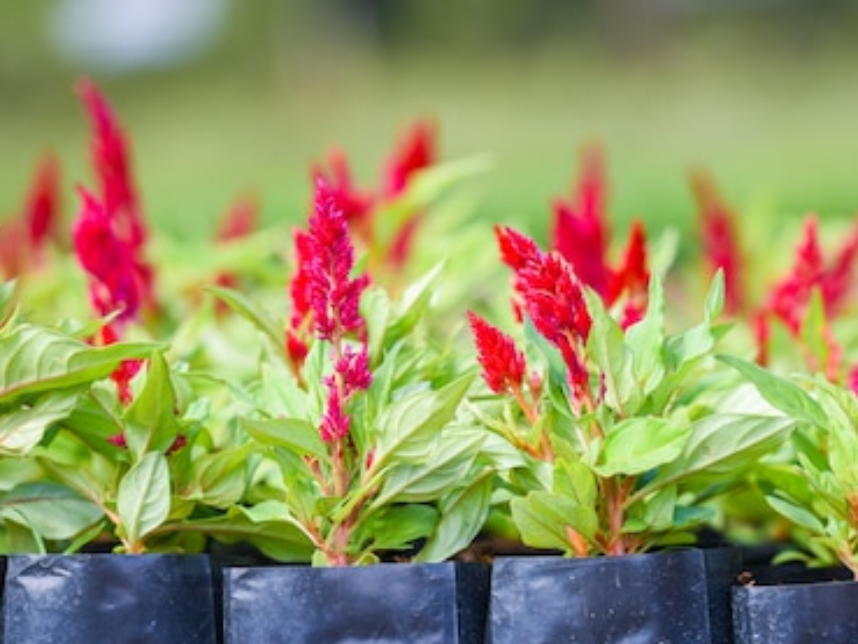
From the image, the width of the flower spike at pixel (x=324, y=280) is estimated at 2.9 centimetres.
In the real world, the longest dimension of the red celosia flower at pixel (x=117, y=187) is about 11.1 centimetres.
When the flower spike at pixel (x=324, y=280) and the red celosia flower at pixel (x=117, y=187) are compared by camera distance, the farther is the red celosia flower.
